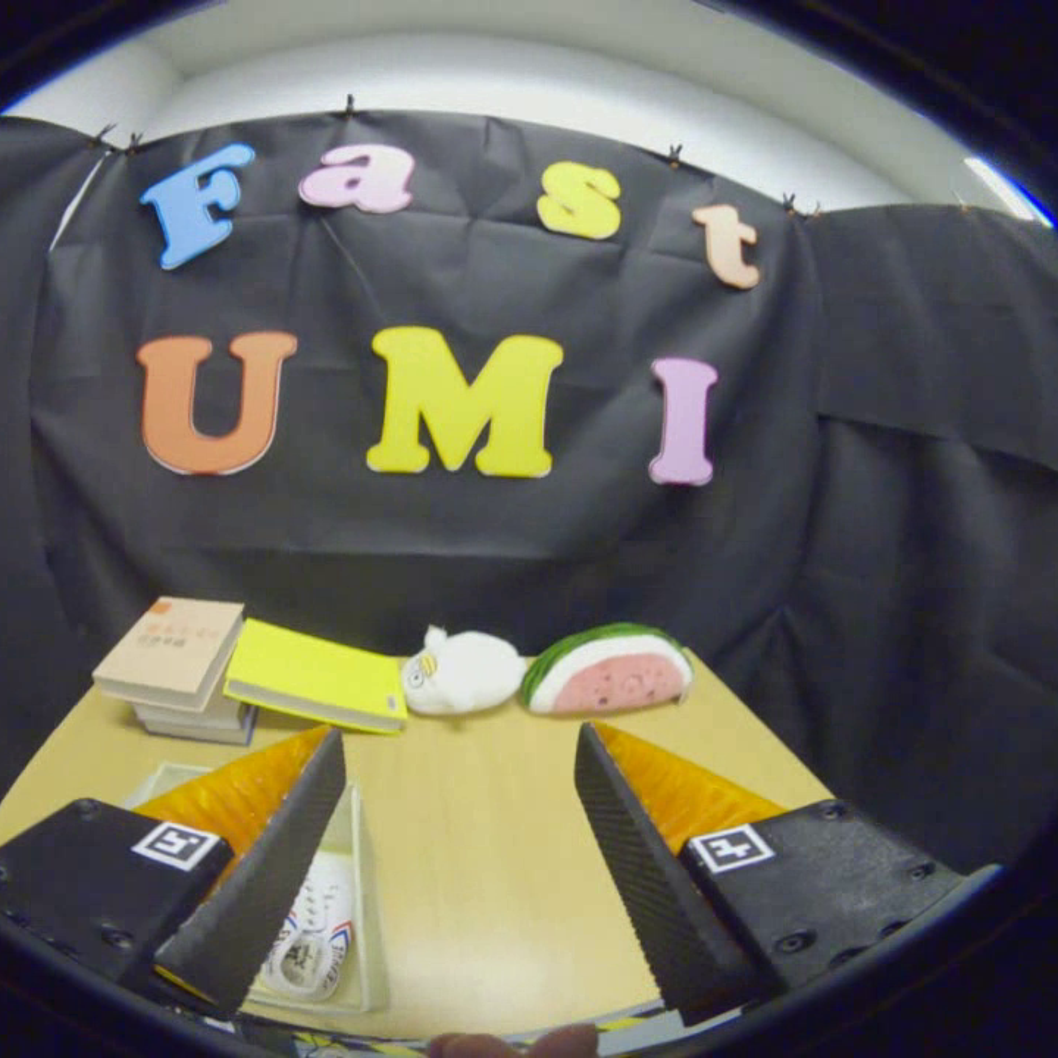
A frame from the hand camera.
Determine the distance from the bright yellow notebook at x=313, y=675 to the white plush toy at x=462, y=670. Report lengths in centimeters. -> roughly 21.2 cm
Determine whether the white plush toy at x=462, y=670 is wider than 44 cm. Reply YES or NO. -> NO.
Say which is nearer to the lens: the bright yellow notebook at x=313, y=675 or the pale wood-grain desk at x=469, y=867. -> The pale wood-grain desk is closest.
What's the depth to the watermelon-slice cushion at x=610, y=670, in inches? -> The watermelon-slice cushion at x=610, y=670 sits about 26.2 in away.
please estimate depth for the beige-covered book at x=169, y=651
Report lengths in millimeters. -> 535 mm.
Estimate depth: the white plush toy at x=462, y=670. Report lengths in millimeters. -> Estimated at 662 mm.
